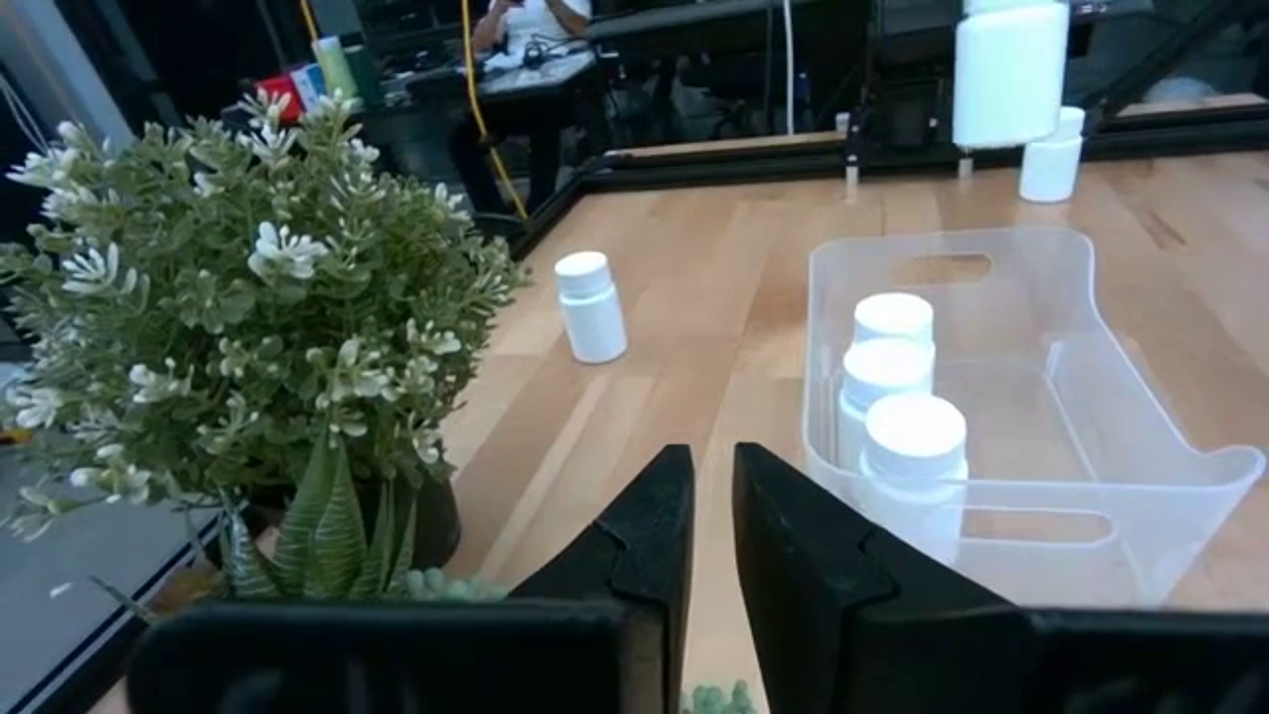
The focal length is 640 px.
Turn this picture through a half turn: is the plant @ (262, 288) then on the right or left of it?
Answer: right
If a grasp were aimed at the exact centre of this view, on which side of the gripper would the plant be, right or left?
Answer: left
